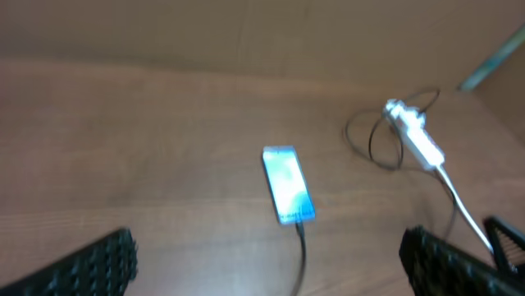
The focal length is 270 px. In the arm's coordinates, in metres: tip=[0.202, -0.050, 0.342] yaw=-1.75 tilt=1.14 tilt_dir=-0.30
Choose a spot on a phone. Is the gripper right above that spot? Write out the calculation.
Phone: at (292, 201)
Going straight down, the gripper lands: below the picture
Error right in the picture ≈ 0.147 m
Error up in the picture ≈ 0.203 m
Picture right, in the arm's axes = (cos(yaw), sin(yaw)) = (cos(-1.75), sin(-1.75)) = (-0.178, -0.984)
Picture up, in the arm's axes = (-sin(yaw), cos(yaw)) = (0.984, -0.178)
Move = error right · picture right + error up · picture up = 0.147 · (-0.178, -0.984) + 0.203 · (0.984, -0.178) = (0.174, -0.181) m
Goal = tip + move = (0.202, -0.050) + (0.174, -0.181) = (0.376, -0.231) m
Distance to move = √(0.174² + (-0.181)²) = 0.251 m
Lined up (within 0.02 m)? 0.251 ≥ 0.02, so no
